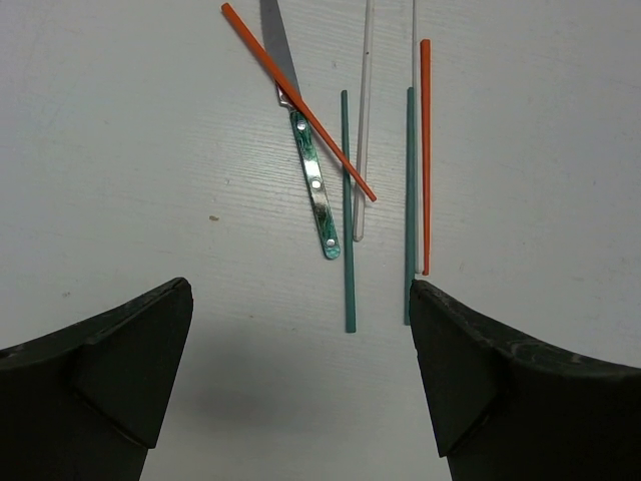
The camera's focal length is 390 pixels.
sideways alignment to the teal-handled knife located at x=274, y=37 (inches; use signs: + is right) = -1.0
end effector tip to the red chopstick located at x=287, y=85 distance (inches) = 7.9
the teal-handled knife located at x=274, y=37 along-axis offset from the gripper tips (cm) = 23.3
